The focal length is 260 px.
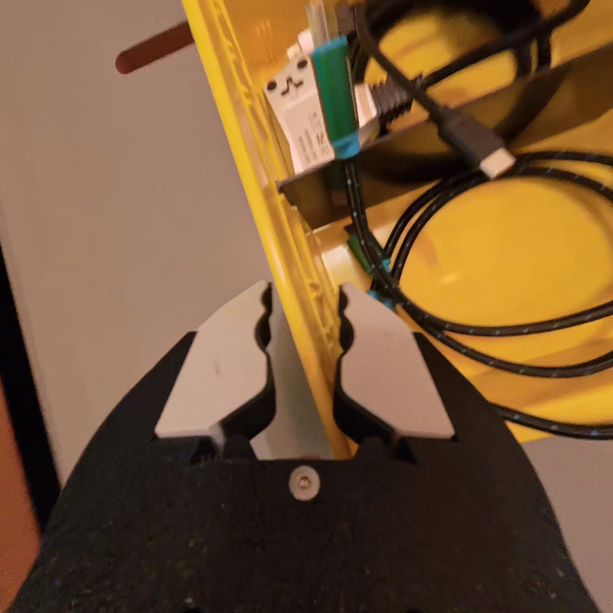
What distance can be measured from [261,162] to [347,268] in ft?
0.311

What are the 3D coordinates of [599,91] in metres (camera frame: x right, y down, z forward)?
(0.140, -0.103, 0.123)

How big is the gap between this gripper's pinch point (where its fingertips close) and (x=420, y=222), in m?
0.088

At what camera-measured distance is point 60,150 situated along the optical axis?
8.68 inches

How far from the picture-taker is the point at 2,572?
7.42 inches

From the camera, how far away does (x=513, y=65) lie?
0.548 ft

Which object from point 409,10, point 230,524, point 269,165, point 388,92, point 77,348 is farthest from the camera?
point 77,348

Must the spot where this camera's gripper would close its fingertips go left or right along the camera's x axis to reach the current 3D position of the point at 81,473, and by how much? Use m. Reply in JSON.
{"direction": "left", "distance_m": 0.046}

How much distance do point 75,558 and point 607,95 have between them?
0.841 feet

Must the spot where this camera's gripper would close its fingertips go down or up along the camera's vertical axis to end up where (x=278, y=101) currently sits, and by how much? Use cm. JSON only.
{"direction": "up", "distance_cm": 12.1}

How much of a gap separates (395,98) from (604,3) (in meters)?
0.115

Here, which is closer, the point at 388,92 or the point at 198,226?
the point at 388,92

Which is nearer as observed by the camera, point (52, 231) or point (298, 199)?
point (298, 199)

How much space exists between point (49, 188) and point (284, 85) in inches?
8.64

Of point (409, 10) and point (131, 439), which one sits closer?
point (131, 439)

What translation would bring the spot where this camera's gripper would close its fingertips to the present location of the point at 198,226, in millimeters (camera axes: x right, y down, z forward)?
(-85, -53, 60)

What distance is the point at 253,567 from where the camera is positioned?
0.130 ft

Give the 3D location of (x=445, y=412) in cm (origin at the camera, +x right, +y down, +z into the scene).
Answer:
(3.6, 2.7, 6.6)

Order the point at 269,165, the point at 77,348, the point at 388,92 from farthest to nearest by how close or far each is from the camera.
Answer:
the point at 77,348 > the point at 388,92 > the point at 269,165

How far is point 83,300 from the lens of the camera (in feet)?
0.716

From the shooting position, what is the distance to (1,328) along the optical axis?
0.228 m

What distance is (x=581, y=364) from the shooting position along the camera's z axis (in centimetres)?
13.2

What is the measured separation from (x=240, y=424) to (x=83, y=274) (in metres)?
0.236

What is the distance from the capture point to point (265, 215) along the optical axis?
3.57 inches

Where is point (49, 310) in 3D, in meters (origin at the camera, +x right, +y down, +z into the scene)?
(-0.223, 0.004, 0.223)

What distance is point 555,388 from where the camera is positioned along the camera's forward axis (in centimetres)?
13.2

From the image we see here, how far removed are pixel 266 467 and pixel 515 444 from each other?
5.7 centimetres
